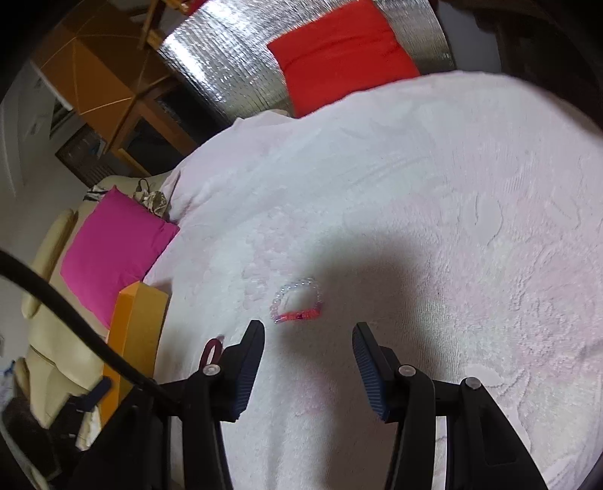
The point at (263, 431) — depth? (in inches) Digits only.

6

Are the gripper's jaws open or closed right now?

The gripper is open, with a clear gap between its two black fingers.

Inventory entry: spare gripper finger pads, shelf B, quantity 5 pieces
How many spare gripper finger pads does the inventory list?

The inventory lists 5 pieces.

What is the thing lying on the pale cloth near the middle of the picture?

It looks like a small loop of clear beads with a pinkish-red section, like a bracelet.

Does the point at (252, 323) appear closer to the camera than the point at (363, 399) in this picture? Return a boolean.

True

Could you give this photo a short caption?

Robot gripper above a pale patterned cloth

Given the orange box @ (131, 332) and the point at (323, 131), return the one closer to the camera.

orange box @ (131, 332)

